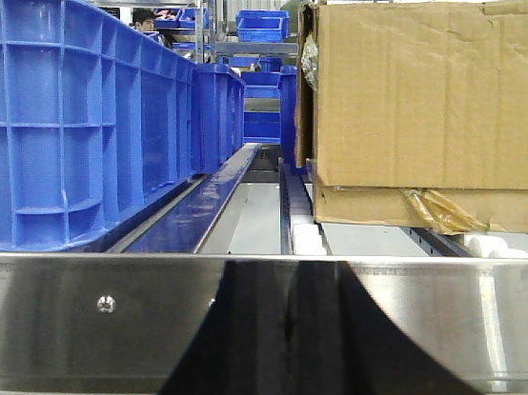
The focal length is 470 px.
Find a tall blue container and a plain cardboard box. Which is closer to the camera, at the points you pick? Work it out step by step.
Tall blue container: pixel (76, 116), depth ≈ 31.2 cm
Plain cardboard box: pixel (447, 97), depth ≈ 39.2 cm
Depths: 31.2 < 39.2
Answer: tall blue container
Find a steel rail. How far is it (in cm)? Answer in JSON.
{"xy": [96, 315], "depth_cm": 24.3}
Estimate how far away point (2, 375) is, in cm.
23.7
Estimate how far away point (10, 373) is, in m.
0.237
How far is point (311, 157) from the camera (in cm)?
44.0
